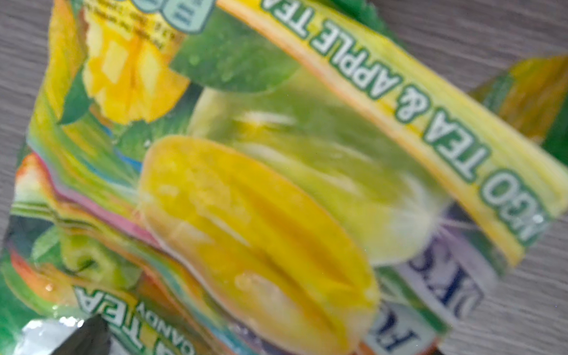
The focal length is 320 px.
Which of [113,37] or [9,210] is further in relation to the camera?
[9,210]

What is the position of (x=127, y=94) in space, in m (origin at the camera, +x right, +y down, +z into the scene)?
(-0.032, -0.016, 0.061)

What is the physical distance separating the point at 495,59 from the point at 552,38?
17 mm

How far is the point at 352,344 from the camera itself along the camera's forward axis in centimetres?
6.5

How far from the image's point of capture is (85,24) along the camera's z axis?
5.9 cm

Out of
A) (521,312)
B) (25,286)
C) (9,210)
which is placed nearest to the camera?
(25,286)

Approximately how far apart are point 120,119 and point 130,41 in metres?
0.015

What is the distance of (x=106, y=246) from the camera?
0.235 feet

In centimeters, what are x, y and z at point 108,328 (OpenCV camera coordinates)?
(-4.6, 3.7, 8.1)

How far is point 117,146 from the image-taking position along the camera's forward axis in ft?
0.207

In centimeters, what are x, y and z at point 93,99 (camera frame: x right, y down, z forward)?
(-4.0, -1.5, 6.2)

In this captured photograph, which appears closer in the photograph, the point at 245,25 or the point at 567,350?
the point at 245,25

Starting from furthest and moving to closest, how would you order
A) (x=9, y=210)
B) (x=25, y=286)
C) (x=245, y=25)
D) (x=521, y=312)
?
(x=521, y=312) > (x=9, y=210) > (x=25, y=286) > (x=245, y=25)

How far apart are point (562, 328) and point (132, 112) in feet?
0.519

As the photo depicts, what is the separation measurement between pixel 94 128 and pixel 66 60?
0.051ft

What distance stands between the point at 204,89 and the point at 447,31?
81mm

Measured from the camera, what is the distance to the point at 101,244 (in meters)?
0.072

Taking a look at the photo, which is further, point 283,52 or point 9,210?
point 9,210

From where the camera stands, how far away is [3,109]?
0.301ft

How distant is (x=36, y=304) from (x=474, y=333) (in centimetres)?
14.3

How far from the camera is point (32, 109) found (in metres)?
0.093

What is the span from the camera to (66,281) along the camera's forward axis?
7.7cm

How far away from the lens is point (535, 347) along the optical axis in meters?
0.133
